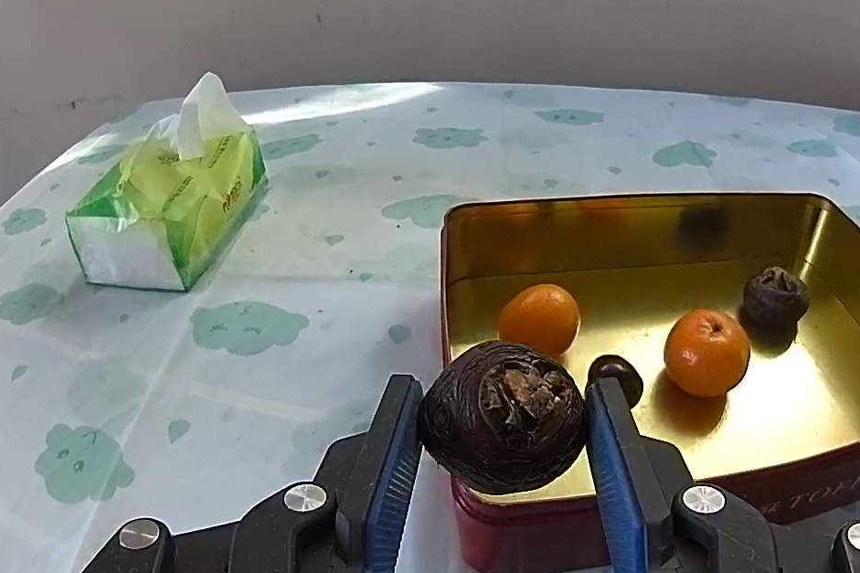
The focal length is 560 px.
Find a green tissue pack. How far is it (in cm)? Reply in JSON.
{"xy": [151, 226], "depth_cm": 28.0}
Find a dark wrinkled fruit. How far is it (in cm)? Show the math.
Location: (501, 416)
Edge pixels: (441, 373), (571, 464)
Apparent size = sqrt((571 - 441)**2 + (464 - 373)**2) = 159 px
Real size ~ 3.3 cm
Distance = focal length * real size / apparent size = 560 * 3.3 / 159 = 11.6 cm
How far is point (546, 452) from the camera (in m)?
0.106
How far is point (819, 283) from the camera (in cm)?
31.3
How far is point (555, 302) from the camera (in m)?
0.253
